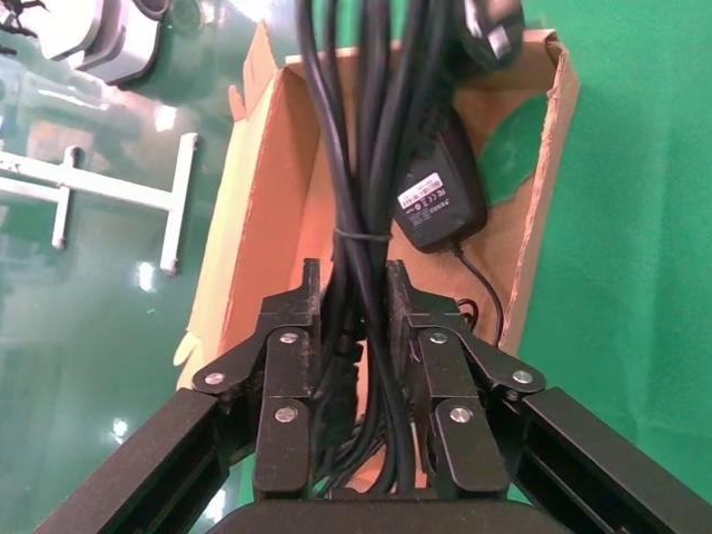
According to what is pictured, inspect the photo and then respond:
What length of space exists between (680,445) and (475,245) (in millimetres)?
133

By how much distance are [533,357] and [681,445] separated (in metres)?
0.071

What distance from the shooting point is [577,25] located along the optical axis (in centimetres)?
26.3

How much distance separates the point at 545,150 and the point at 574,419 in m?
0.165

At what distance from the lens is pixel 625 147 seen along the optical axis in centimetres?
24.6

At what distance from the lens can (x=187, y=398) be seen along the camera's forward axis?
9.8cm

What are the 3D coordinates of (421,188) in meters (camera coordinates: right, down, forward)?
(0.036, -0.044, 0.273)

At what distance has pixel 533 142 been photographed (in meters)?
0.270

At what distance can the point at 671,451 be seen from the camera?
0.224m

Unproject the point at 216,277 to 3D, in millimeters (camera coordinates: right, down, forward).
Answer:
(-100, 7, 339)

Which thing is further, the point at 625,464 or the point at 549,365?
the point at 549,365

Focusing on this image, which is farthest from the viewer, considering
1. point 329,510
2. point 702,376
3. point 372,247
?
point 702,376

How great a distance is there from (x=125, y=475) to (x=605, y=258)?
9.29 inches

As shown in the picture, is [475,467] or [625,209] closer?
[475,467]

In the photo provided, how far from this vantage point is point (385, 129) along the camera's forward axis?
0.135m

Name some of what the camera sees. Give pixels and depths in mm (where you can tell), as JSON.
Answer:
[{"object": "box", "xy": [277, 190], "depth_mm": 332}, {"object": "black mouse", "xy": [436, 190], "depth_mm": 269}, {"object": "chunky plug", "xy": [490, 28]}]

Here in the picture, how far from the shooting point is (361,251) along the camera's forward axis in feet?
0.473

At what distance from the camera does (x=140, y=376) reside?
1.561 ft
